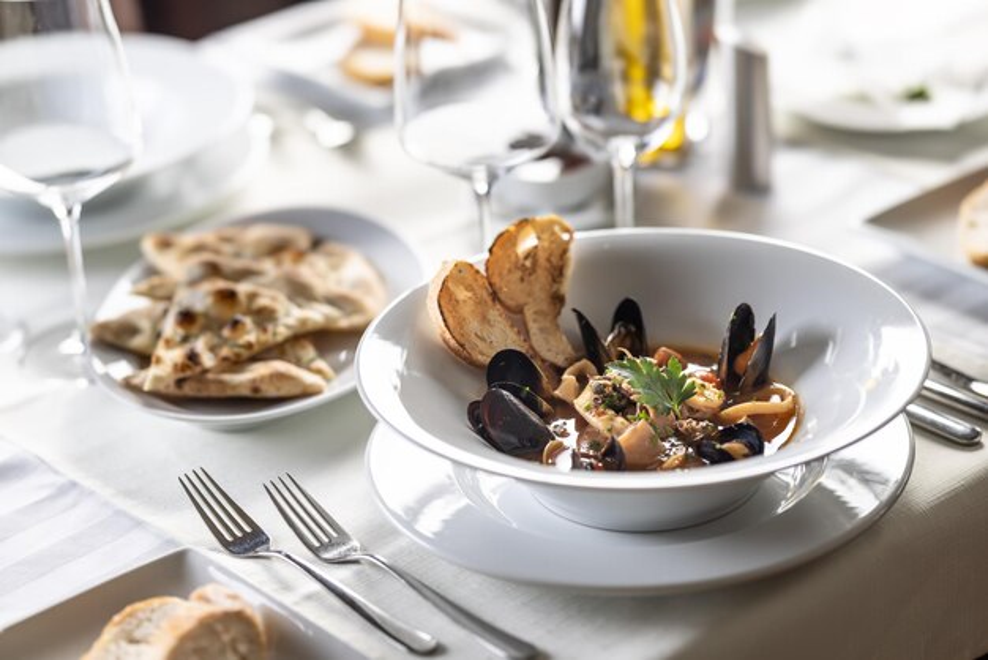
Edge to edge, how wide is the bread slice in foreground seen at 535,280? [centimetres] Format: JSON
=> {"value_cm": 4.0}
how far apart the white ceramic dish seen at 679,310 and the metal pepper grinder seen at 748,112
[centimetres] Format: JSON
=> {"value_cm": 29.9}
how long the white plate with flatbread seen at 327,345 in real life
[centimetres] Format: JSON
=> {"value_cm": 18.5}
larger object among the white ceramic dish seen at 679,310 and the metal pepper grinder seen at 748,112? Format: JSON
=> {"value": "white ceramic dish"}
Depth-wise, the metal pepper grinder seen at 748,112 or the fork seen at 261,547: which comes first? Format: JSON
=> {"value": "fork"}
